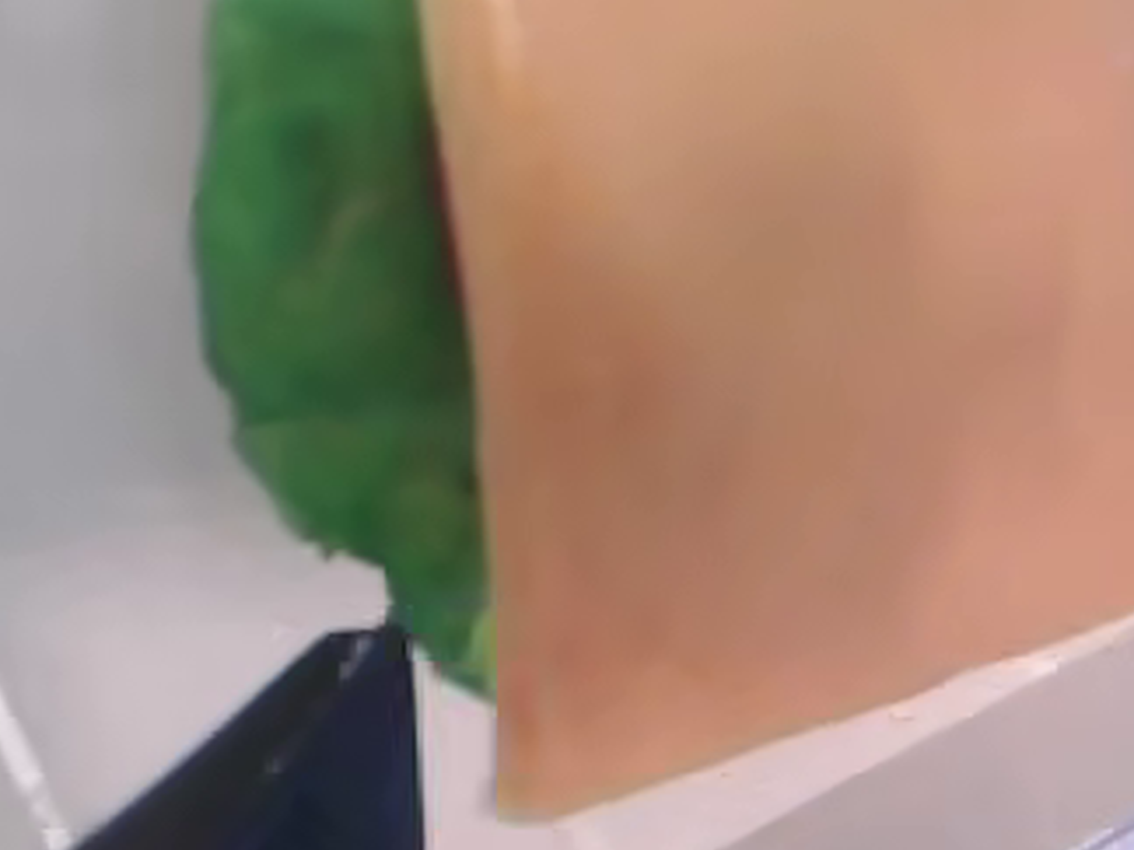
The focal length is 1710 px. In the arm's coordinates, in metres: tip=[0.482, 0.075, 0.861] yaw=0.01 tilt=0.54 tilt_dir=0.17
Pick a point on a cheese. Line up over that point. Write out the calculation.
Cheese: pixel (852, 243)
Going straight down, the gripper lands at: (598, 537)
Error right in the image ~ 0.024 m
Error up in the image ~ 0.023 m
Image right, in the arm's axes = (cos(yaw), sin(yaw)) = (cos(0.01), sin(0.01)) = (1.000, 0.010)
Image up, in the arm's axes = (-sin(yaw), cos(yaw)) = (-0.010, 1.000)
Move = error right * image right + error up * image up = 0.024 * (1.000, 0.010) + 0.023 * (-0.010, 1.000) = (0.024, 0.023) m
Target = tip + move = (0.482, 0.075) + (0.024, 0.023) = (0.506, 0.098) m
Length of the move = sqrt(0.024**2 + 0.023**2) = 0.033 m
Already lined up (within 0.02 m)? 0.033 >= 0.02, so no
